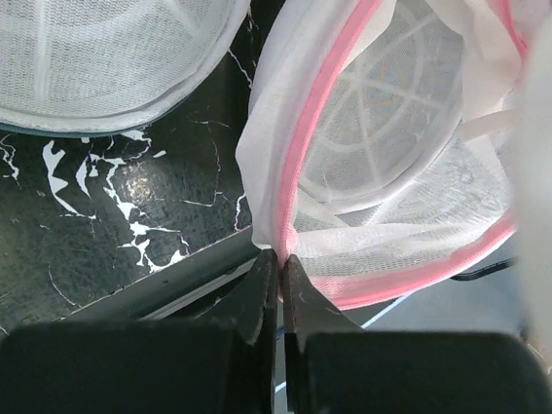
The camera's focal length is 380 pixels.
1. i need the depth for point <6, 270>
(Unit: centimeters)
16.6 centimeters
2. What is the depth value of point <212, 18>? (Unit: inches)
6.5 inches
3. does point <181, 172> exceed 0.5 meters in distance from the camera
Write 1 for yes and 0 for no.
0
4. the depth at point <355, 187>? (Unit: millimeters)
216 millimeters
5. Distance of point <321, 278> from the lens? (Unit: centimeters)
16.1 centimeters
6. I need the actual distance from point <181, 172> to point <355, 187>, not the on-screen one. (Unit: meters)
0.096 meters
